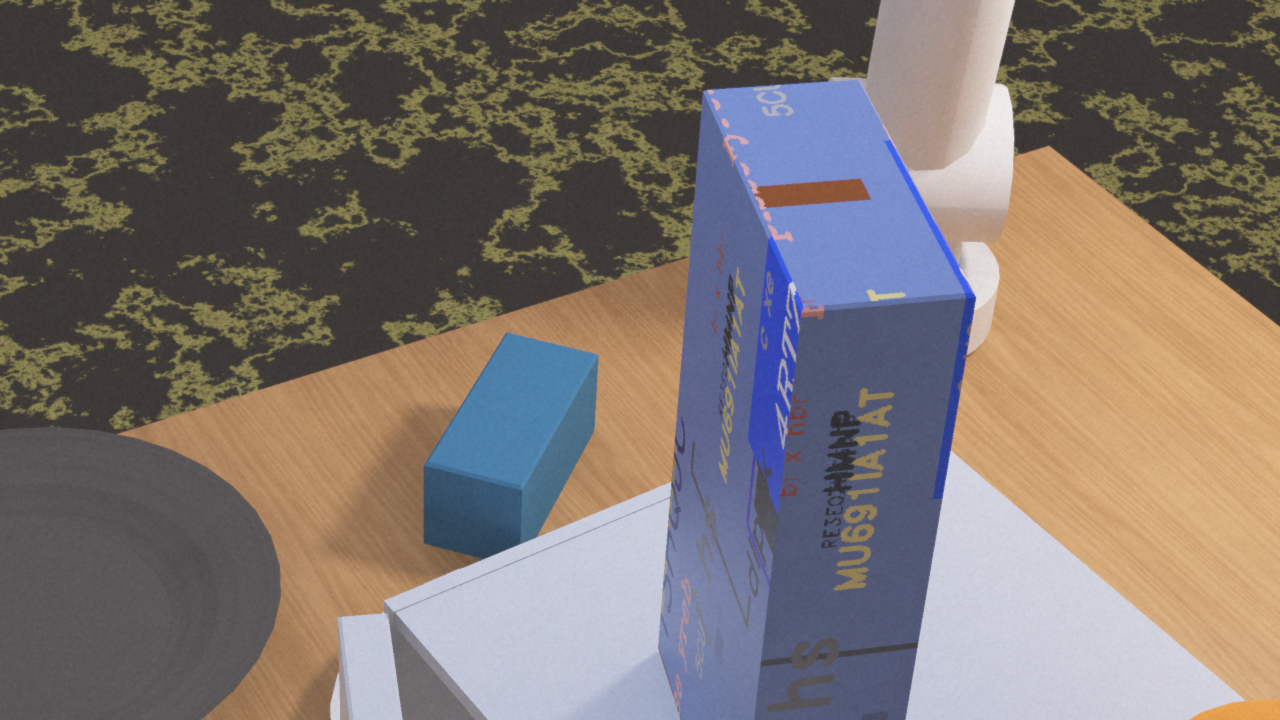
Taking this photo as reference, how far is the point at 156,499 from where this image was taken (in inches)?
43.61

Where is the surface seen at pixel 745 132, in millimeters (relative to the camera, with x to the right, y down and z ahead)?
(24, -52, 579)

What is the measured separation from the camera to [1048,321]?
4.170ft

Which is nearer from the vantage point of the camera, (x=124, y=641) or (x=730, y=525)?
(x=730, y=525)

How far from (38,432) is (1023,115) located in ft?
6.13

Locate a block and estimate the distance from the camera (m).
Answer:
[510,447], 1.096 m

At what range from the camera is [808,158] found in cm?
57.2

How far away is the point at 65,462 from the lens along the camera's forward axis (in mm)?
1120

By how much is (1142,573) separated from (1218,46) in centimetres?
196.5

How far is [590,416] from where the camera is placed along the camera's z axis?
3.825 ft

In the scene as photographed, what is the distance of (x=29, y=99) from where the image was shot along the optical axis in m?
2.75

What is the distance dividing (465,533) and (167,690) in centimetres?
15.1

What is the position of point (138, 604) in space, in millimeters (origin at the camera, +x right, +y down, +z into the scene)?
(-211, 103, 1069)

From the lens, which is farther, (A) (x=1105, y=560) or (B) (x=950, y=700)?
(A) (x=1105, y=560)

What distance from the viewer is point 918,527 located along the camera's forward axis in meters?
0.57

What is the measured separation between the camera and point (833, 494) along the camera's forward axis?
0.56m

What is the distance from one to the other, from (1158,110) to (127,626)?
200.8cm

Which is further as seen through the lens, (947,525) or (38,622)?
(38,622)
